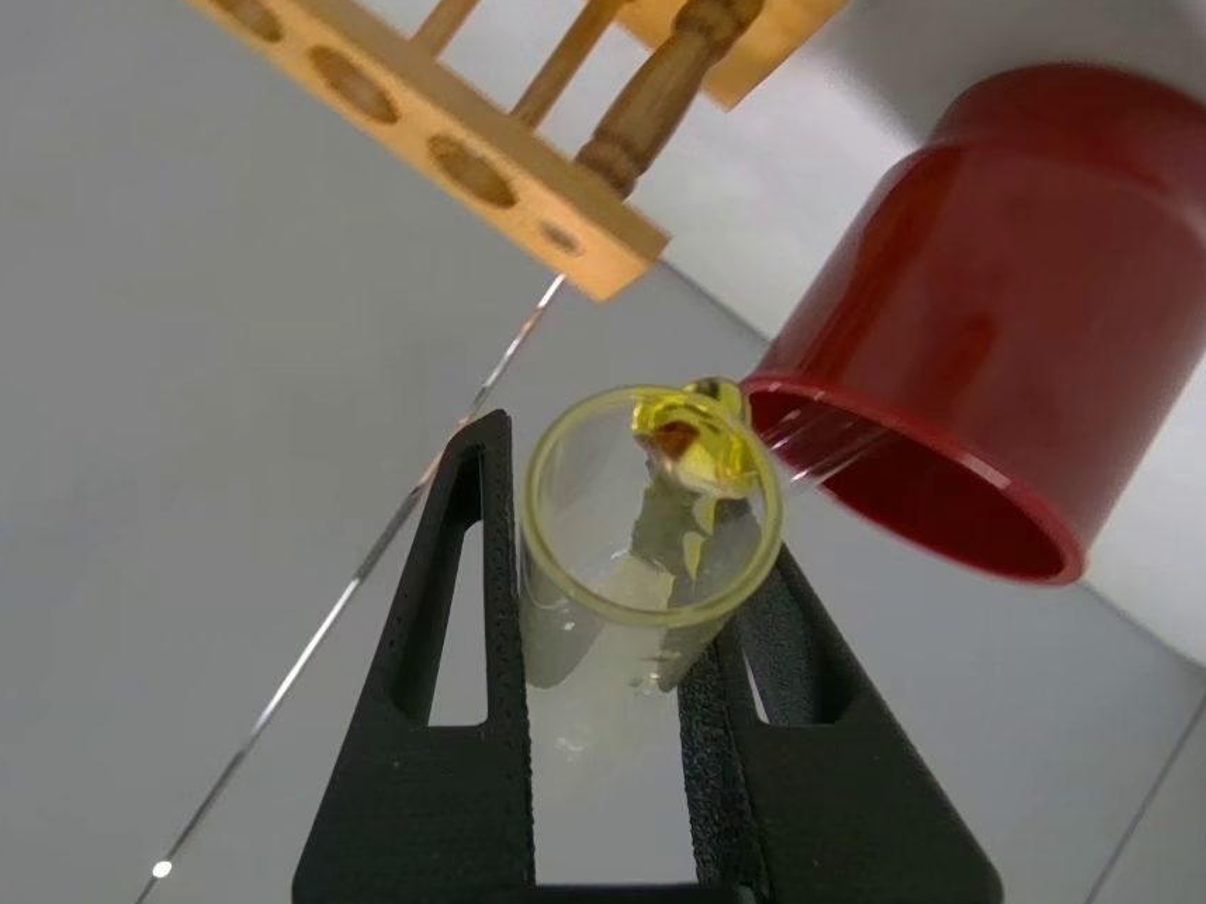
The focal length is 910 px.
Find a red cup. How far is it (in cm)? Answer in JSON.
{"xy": [1004, 321], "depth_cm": 17.3}
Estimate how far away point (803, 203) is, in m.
0.305
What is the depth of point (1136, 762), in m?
0.479
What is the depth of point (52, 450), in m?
0.381
